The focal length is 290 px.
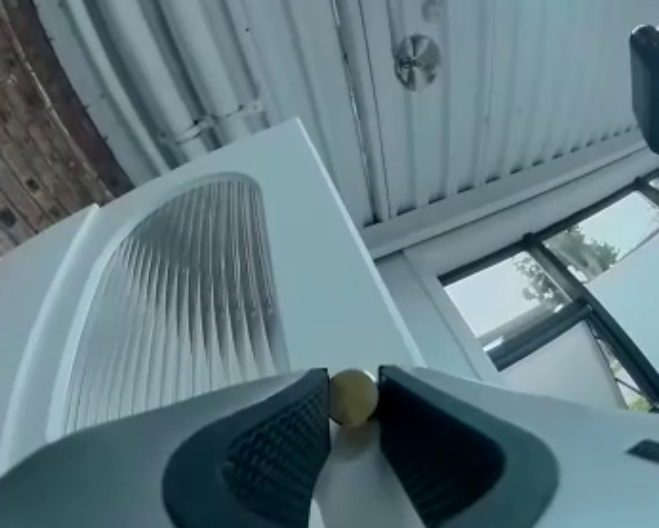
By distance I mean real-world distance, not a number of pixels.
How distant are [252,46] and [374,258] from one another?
1328 millimetres

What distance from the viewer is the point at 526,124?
61.50 inches

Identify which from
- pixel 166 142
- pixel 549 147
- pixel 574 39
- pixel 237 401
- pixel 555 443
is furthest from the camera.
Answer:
pixel 549 147

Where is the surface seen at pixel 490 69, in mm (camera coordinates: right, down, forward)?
(888, -1060, 1245)

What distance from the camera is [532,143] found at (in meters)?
1.698

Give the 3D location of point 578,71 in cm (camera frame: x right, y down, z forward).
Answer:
(170.5, -128.1, 131.9)

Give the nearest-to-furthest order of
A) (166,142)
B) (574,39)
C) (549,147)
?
(166,142)
(574,39)
(549,147)

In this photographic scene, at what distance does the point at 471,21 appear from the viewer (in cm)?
103.8

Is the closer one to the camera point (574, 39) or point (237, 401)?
point (237, 401)

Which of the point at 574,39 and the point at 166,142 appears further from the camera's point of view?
the point at 574,39

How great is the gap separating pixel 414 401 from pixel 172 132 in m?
0.999

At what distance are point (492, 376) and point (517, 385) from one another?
0.453 metres

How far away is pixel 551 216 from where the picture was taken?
189.0 centimetres

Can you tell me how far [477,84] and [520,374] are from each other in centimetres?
170.5

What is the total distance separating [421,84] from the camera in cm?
86.3

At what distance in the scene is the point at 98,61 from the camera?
0.588 meters

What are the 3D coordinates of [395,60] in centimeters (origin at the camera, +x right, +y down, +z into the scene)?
(22.4, -70.2, 83.7)

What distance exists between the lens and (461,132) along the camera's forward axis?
4.980 feet

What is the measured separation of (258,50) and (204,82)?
0.431 meters

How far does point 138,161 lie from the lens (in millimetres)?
892

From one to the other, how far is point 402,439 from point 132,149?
44.97 inches

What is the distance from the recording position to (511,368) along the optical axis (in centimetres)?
152.4

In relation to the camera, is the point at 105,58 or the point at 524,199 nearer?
the point at 105,58
